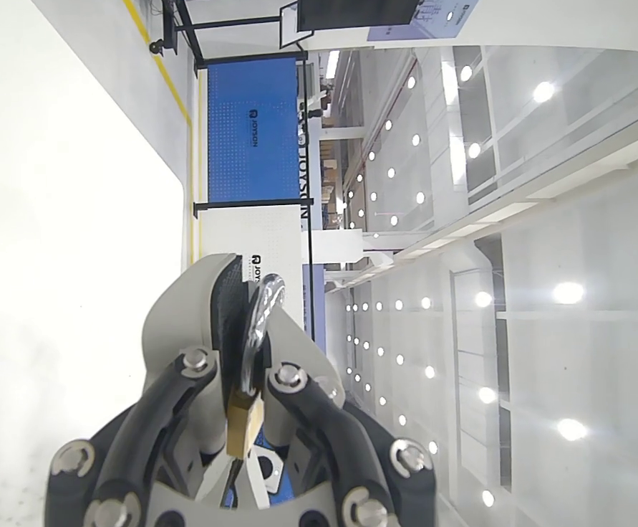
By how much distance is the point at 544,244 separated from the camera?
17.422 ft

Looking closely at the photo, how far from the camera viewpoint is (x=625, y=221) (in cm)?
443.4

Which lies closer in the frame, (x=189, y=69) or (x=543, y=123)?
(x=189, y=69)

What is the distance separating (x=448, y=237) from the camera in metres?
6.490

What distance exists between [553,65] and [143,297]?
6191 mm

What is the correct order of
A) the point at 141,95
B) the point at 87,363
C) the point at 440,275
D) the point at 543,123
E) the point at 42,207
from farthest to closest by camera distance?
the point at 440,275, the point at 543,123, the point at 141,95, the point at 87,363, the point at 42,207

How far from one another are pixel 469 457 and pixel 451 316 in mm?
2535

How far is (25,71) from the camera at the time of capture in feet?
0.862

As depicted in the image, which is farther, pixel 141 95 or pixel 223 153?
pixel 223 153

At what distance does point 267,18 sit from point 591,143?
4046 mm

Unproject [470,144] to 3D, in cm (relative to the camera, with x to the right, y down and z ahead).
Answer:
(250.5, -198.4, 639.4)

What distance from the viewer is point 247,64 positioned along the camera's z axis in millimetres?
3602

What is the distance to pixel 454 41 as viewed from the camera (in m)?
3.689

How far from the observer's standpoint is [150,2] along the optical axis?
2313 millimetres

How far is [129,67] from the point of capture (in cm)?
198.0

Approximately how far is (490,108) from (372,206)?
3025 mm

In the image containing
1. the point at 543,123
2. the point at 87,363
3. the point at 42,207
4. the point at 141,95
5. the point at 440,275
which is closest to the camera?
the point at 42,207

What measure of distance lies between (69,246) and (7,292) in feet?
0.331

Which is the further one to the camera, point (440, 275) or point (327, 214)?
point (327, 214)

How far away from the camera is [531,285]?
17.854 feet

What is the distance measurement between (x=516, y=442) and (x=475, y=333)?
1785 millimetres

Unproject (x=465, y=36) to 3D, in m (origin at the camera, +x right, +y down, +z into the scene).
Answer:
(1.396, -2.166, 3.634)

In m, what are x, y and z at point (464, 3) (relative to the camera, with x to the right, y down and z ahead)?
(1.232, -2.212, 3.206)
